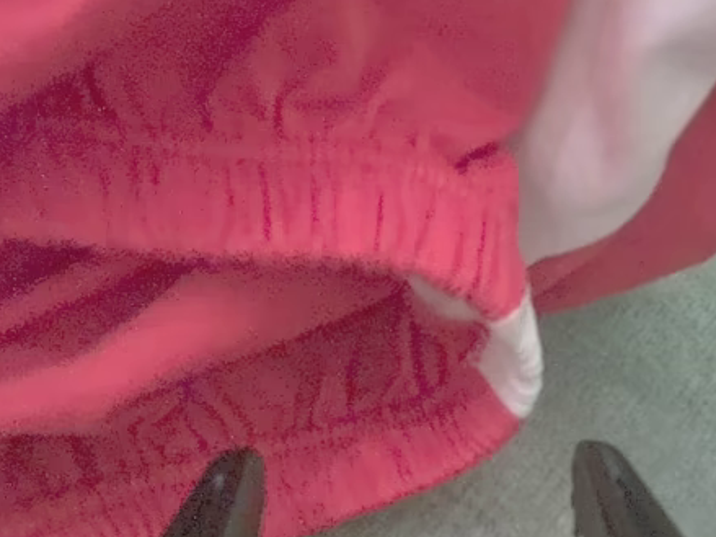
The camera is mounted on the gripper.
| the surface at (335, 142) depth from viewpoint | 9.9 cm. |
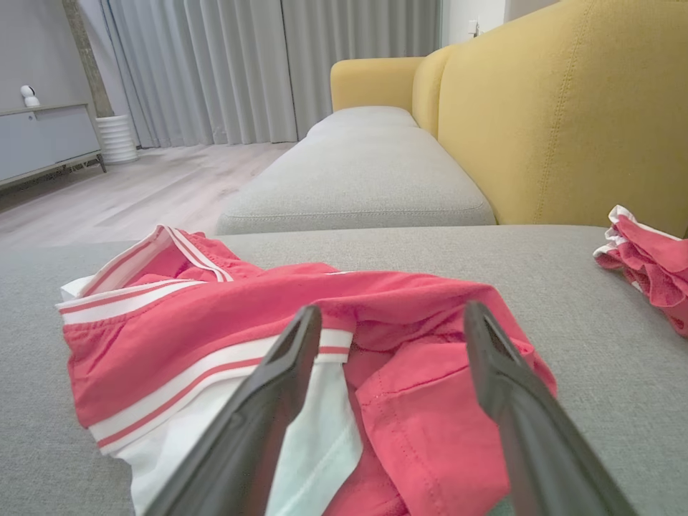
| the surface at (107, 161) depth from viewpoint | 319.7 cm. |
